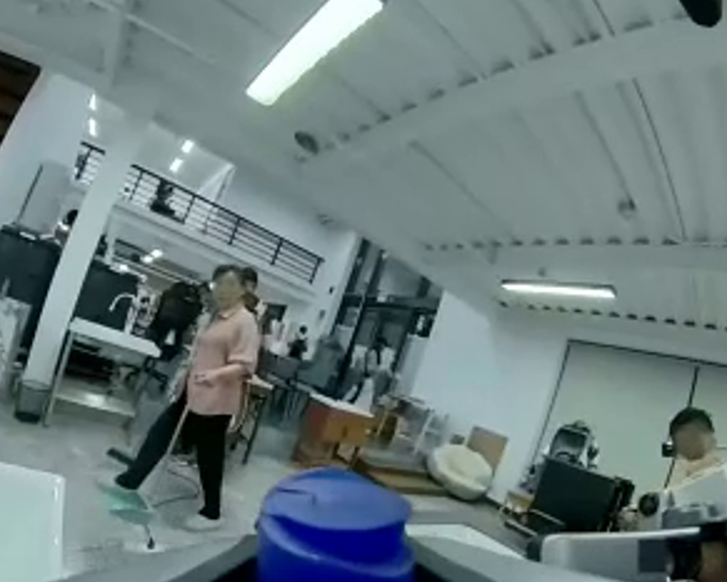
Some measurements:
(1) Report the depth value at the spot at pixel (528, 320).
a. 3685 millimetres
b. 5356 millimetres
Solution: b
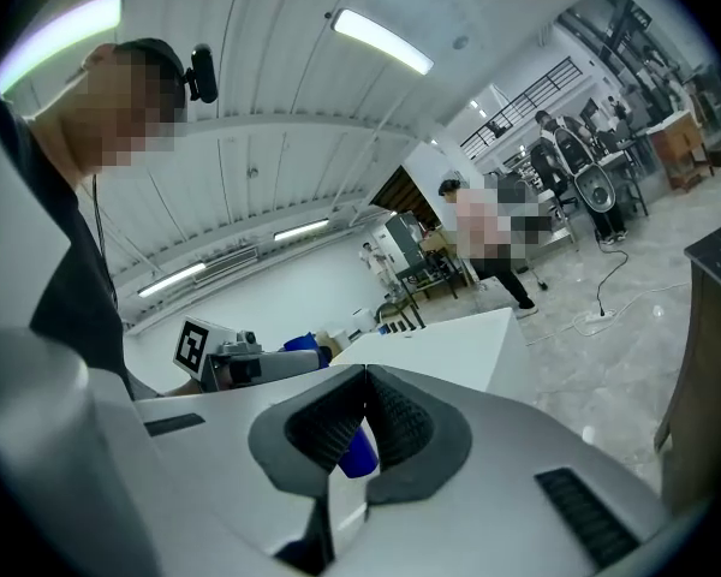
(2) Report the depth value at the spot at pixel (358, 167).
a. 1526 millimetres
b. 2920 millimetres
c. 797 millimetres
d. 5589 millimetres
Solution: b
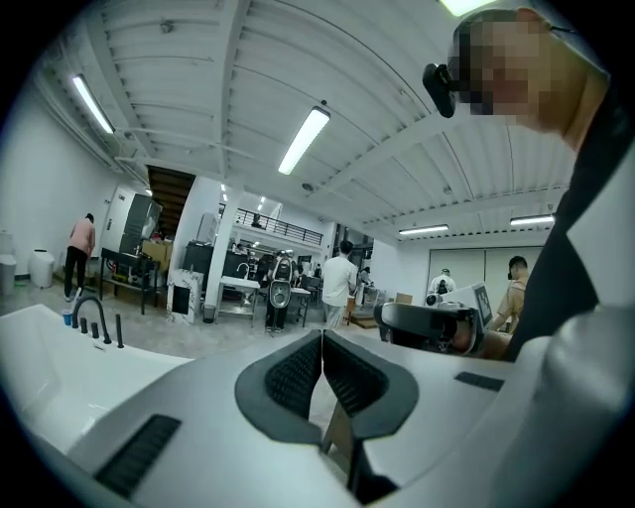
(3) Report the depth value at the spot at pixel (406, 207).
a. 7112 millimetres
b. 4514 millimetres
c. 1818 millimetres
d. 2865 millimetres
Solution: d
